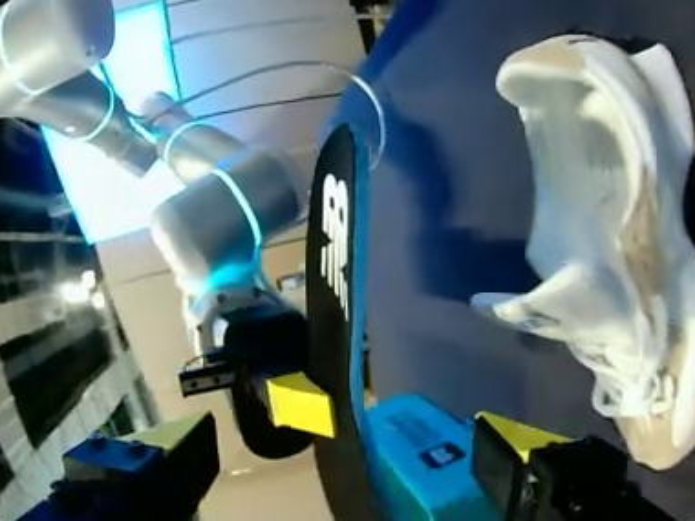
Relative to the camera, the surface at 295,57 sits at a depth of 2.062 m.
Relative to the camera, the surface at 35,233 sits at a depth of 4.525 m.
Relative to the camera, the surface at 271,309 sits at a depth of 0.304 m.
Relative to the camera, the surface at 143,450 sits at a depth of 0.074 m.
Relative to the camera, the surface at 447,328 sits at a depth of 0.570 m.
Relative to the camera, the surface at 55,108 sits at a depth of 0.376 m.
